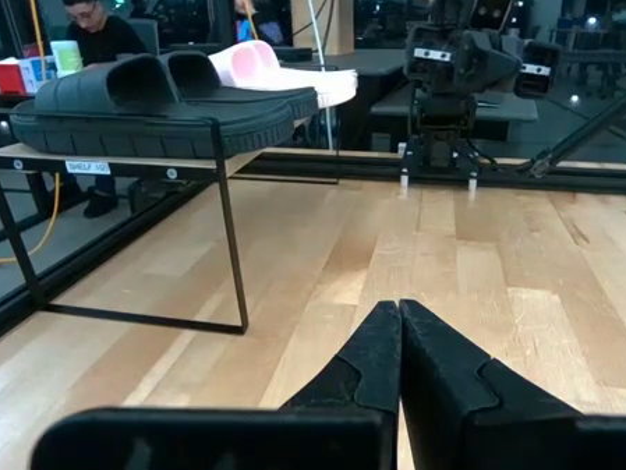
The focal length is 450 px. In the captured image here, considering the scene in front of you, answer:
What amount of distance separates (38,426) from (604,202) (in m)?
0.700

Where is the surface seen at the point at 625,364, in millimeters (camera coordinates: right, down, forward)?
(239, 99, 324)

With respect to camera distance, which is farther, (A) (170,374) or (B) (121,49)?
(B) (121,49)

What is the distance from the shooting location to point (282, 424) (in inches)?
1.34

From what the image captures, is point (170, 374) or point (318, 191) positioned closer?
point (170, 374)

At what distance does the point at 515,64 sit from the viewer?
0.459 meters

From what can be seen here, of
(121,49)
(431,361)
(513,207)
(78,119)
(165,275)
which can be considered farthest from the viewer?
(121,49)

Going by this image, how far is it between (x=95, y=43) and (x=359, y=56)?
2.092 metres

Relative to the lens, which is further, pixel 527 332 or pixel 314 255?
pixel 314 255

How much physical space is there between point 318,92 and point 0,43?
4342mm

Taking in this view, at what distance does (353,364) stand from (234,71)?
1.613ft

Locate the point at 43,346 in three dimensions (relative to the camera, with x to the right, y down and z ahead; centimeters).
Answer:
(-21.9, 9.1, 38.2)

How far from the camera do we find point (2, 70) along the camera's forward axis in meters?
2.228

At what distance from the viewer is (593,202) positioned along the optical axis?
2.037 ft

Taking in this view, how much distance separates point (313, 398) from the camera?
6.1 cm

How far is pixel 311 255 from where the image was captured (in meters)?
0.506

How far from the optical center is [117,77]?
1.168ft

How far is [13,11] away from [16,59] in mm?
1598

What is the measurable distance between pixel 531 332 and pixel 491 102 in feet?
2.361

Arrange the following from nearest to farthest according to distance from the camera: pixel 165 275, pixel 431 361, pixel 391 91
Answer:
pixel 431 361, pixel 165 275, pixel 391 91

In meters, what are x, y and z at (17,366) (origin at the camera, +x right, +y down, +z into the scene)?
(-0.227, 0.101, 0.361)

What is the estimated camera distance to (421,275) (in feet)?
1.500

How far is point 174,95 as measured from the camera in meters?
0.399
